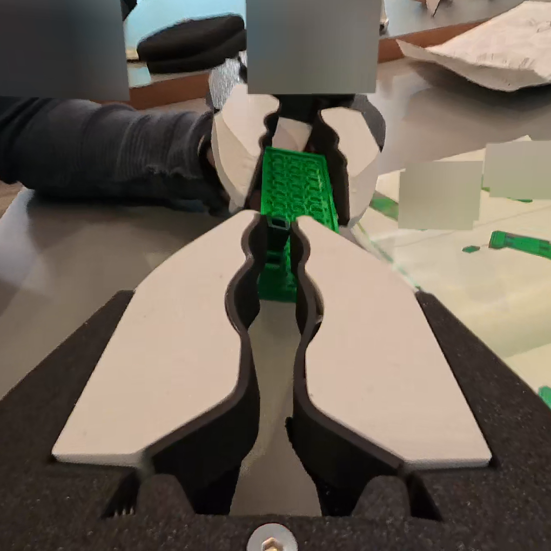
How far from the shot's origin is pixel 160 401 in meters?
0.07

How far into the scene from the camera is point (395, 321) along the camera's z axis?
88 millimetres

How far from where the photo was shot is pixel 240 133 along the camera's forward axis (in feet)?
0.63

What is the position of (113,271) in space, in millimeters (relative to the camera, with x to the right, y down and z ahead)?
(-115, -5, 311)

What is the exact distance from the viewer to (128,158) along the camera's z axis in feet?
1.13

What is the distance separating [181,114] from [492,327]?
264 millimetres

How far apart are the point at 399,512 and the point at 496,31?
1.819 feet

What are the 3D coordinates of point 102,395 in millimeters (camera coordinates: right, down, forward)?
(-29, 19, 73)

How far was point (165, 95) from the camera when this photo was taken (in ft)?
1.89

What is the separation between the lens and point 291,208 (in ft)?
0.59

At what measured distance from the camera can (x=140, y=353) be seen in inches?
3.18

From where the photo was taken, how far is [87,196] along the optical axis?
15.67 inches

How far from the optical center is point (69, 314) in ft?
0.93

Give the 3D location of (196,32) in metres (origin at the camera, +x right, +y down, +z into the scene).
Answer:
(-0.110, -0.343, 0.588)
